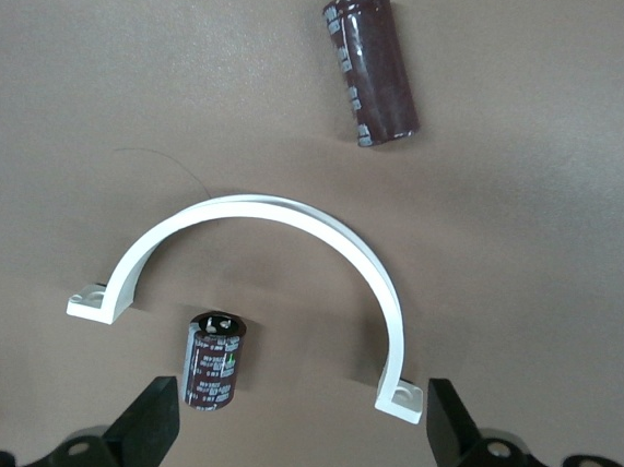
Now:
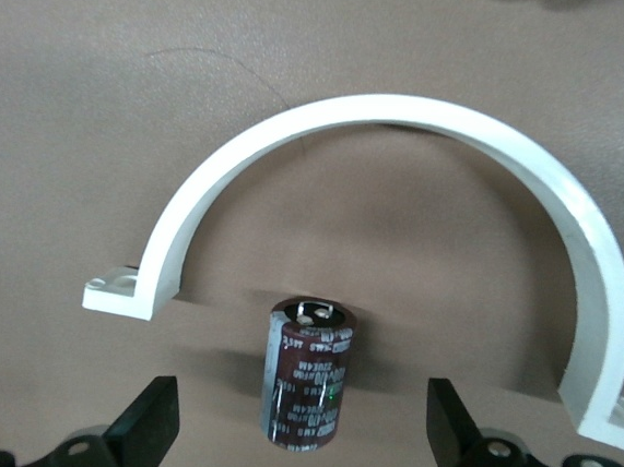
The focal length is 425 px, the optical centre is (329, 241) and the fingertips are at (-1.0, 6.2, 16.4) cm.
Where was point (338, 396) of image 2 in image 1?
[230, 377]
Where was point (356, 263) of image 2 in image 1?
[250, 292]
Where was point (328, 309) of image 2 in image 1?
[228, 321]
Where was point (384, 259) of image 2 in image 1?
[267, 291]
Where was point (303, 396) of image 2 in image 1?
[206, 377]
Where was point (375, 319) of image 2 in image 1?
[260, 328]
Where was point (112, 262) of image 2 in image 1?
[86, 280]
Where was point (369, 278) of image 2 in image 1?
[258, 302]
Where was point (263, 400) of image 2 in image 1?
[183, 378]
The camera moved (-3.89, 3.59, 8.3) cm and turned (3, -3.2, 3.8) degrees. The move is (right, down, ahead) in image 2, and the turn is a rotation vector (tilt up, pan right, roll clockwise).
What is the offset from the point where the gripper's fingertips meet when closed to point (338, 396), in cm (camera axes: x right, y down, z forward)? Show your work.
In image 1: (230, 377)
Lens distortion: small
Corrected for the turn = (230, 377) rotated by (-3, 3.2, -3.8) degrees = (263, 406)
Disparity in x = 263 - 338 = -75 px
Pixels from centre = 263 - 329 = -66 px
Depth = (focal length * move right - pixels from centre * move ahead) / disparity = (425 * (-3.89) - (-66) * 8.3) / (-75) = (-1653.25 - (-547.8)) / (-75) = -1105.45 / (-75) = 14.7 cm
Right of the camera = (x - centre x) * depth / focal length = (338 - 329) * 14.7 / 425 = 0.3 cm
Down from the camera = (y - centre y) * depth / focal length = (396 - 241) * 14.7 / 425 = 5.4 cm
From the fingertips = (right, down, depth) - fingertips = (0.3, 5.4, 14.7) - (-1.0, 6.2, 16.4) = (1.3, -0.8, -1.7) cm
If I closed now, would that point be between the fingertips? yes
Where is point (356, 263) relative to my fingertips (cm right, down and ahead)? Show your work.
In image 1: (250, 292)
Lens distortion: small
Corrected for the turn = (250, 292) rotated by (-3, 3.2, -3.8) degrees = (278, 319)
Disparity in x = 278 - 356 = -78 px
Pixels from centre = 278 - 329 = -51 px
Depth = (focal length * move right - pixels from centre * move ahead) / disparity = (425 * (-3.89) - (-51) * 8.3) / (-78) = (-1653.25 - (-423.3)) / (-78) = -1229.95 / (-78) = 15.8 cm
Right of the camera = (x - centre x) * depth / focal length = (356 - 329) * 15.8 / 425 = 1.0 cm
Down from the camera = (y - centre y) * depth / focal length = (263 - 241) * 15.8 / 425 = 0.8 cm
From the fingertips = (right, down, depth) - fingertips = (1.0, 0.8, 15.8) - (-1.0, 6.2, 16.4) = (2.0, -5.4, -0.6) cm
If I closed now, would that point be between the fingertips? no
